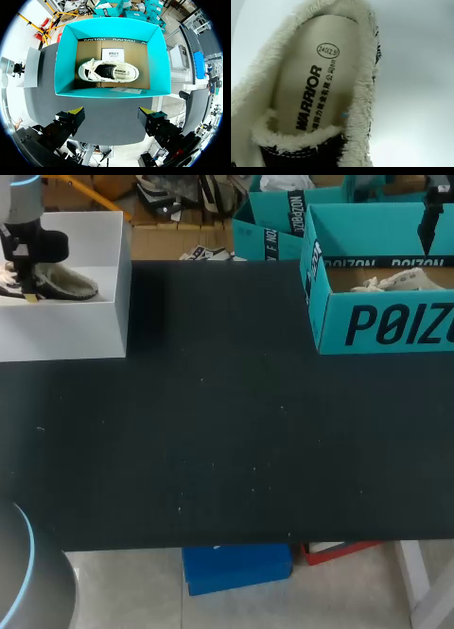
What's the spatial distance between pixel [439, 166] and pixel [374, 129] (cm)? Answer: about 10.0 centimeters
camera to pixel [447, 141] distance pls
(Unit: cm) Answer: about 12.4 centimeters
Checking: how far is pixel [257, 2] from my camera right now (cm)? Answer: about 12.6 centimeters
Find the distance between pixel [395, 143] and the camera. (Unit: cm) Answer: about 12.2 centimeters
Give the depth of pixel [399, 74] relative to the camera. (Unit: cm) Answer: about 12.5 centimeters
